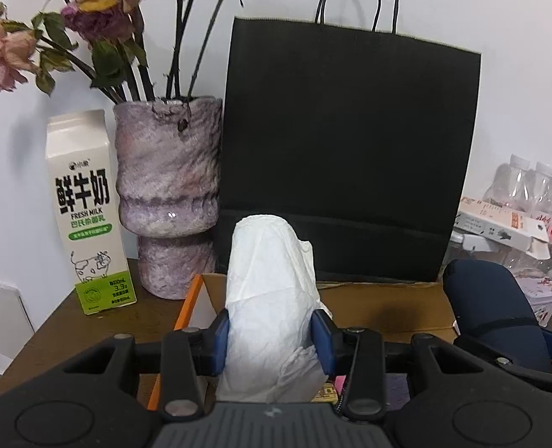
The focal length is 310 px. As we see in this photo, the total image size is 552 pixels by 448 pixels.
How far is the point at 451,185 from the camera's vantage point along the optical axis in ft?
0.935

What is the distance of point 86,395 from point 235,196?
274mm

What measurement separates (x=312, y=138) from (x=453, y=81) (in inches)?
6.12

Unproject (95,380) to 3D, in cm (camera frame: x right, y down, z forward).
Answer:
(-4.5, 3.8, 6.0)

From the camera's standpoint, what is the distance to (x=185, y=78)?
37.3 cm

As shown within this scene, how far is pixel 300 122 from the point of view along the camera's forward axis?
28.8 cm

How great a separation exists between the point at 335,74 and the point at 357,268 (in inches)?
8.04

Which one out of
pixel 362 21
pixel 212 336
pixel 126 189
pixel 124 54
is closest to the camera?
pixel 212 336

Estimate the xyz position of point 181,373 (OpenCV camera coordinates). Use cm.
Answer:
(-2.5, 3.9, 7.2)

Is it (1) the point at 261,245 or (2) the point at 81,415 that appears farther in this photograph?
(1) the point at 261,245

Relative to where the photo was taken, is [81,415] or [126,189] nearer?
[81,415]

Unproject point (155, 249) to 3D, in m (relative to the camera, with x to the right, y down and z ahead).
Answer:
(-0.142, 0.029, 0.350)

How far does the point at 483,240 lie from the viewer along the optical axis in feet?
1.010

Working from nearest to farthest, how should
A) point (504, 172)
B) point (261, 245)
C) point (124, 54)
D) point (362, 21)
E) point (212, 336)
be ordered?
point (212, 336) < point (261, 245) < point (124, 54) < point (362, 21) < point (504, 172)

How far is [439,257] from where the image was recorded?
0.319 m

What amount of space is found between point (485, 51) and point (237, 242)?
440 millimetres

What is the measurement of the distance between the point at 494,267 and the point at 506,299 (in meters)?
0.032

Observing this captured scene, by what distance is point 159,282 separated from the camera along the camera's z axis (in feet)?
1.194

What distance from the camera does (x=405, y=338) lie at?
0.327 metres

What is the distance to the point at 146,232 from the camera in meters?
0.320

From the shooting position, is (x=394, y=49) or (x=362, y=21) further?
(x=362, y=21)

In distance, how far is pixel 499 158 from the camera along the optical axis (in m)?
0.380
